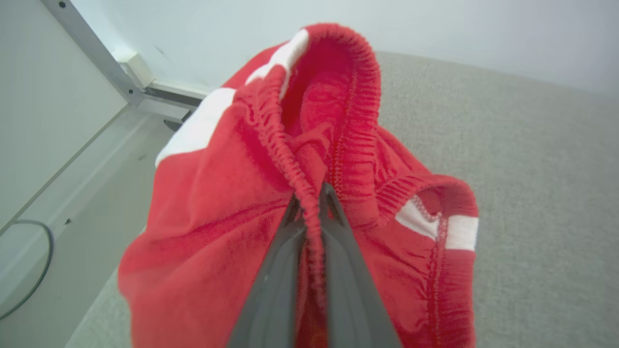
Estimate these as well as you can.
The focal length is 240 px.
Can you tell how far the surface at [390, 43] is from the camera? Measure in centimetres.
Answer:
about 36.1 centimetres
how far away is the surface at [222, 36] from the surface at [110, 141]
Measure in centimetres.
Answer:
about 48.6 centimetres
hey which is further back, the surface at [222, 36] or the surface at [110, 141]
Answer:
the surface at [110, 141]
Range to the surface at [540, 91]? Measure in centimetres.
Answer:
about 23.0 centimetres
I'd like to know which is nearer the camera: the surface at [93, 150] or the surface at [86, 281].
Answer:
the surface at [86, 281]
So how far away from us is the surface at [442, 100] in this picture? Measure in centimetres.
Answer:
about 23.2 centimetres
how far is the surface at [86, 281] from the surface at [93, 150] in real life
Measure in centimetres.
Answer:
about 35.5 centimetres
